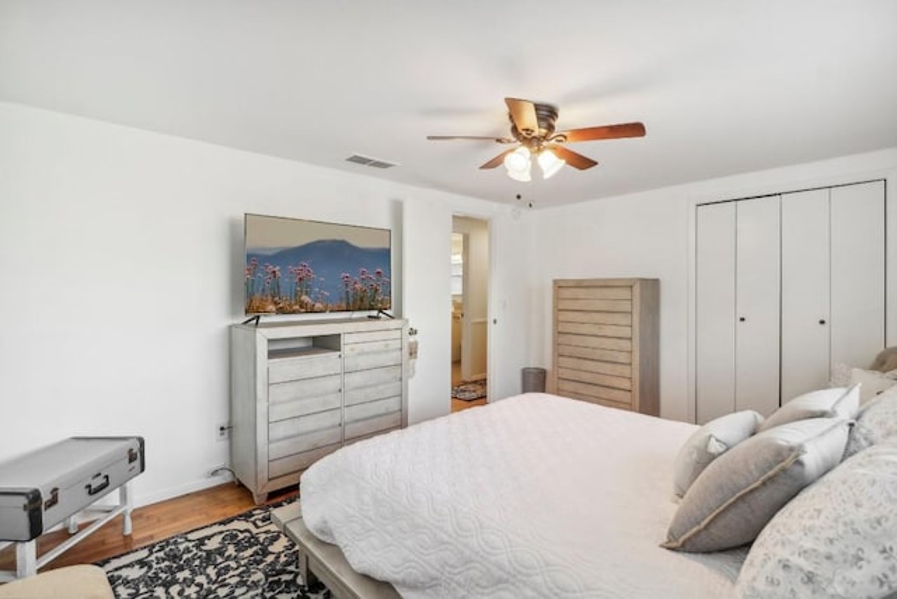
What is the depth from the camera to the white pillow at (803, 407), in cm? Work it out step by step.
Opposite edges: (764, 420), (859, 407)
Real span across the line of sight: about 32.9 cm
Span in the image = sqrt((859 - 764)^2 + (420 - 407)^2) = 96 px
Focal length: about 430 px
Distance from the camera = focal length * real span / span in the image = 430 * 32.9 / 96 = 147.4 cm
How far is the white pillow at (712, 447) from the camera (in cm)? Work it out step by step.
Opposite edges: (673, 494), (761, 415)
Real span across the line of sight: about 40.4 cm
Span in the image = sqrt((761 - 673)^2 + (494 - 415)^2) = 118 px
Distance from the camera = focal length * real span / span in the image = 430 * 40.4 / 118 = 147.2 cm
